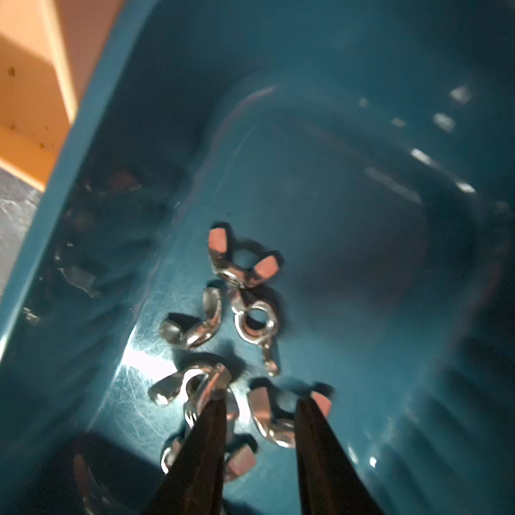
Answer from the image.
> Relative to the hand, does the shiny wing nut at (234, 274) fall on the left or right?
left
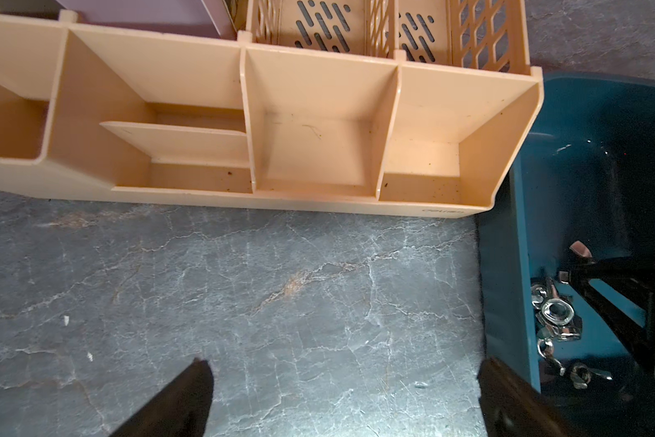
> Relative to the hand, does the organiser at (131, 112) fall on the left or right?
left
